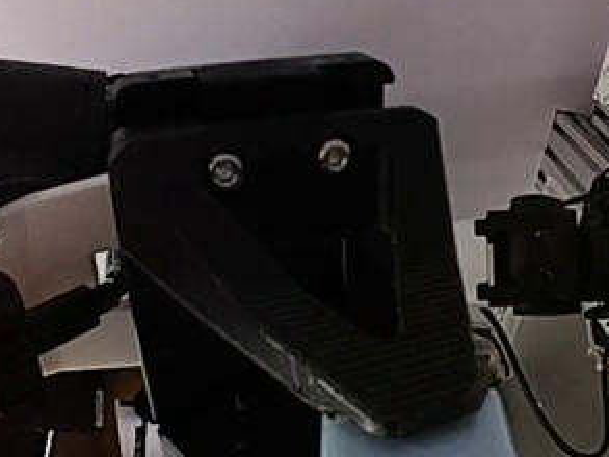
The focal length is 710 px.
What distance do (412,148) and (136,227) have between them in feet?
0.182

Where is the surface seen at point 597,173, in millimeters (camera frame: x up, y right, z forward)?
(51, 272, 620)

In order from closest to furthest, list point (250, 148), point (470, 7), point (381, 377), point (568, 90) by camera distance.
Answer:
point (381, 377) → point (250, 148) → point (470, 7) → point (568, 90)

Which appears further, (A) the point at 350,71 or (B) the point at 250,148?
(A) the point at 350,71

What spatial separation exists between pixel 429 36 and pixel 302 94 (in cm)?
54.3

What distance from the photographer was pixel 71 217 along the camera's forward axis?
0.164m

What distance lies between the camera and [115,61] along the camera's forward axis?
2.182 ft

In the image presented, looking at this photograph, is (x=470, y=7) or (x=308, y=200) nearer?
(x=308, y=200)

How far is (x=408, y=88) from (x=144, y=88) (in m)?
0.578

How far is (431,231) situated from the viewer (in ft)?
0.392

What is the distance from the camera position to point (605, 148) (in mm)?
610

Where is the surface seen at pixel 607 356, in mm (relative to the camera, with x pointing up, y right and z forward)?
(-116, 265, 580)

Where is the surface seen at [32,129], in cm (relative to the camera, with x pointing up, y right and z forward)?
(2.9, -8.4, 20.5)

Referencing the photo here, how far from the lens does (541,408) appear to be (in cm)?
70.6

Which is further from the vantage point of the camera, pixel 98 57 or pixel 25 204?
pixel 98 57

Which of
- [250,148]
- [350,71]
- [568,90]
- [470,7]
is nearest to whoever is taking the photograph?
[250,148]

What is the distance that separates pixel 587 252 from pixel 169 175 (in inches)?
17.89

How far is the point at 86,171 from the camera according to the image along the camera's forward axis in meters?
0.211

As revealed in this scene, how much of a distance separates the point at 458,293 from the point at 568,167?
0.627 m

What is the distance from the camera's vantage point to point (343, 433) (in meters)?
0.092

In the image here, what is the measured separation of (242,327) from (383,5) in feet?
1.928

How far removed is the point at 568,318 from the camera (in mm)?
663

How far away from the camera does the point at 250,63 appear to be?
158 mm
